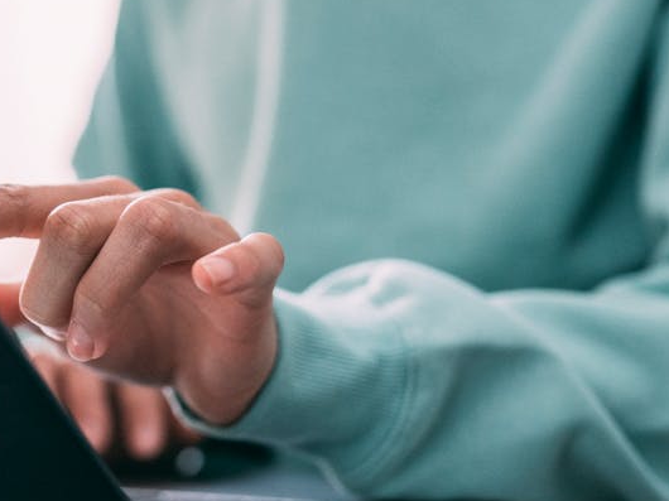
- the sweatshirt cuff at x=325, y=388 width (real): 9.0 cm
- the sweatshirt cuff at x=325, y=388 depth: 78.4 cm
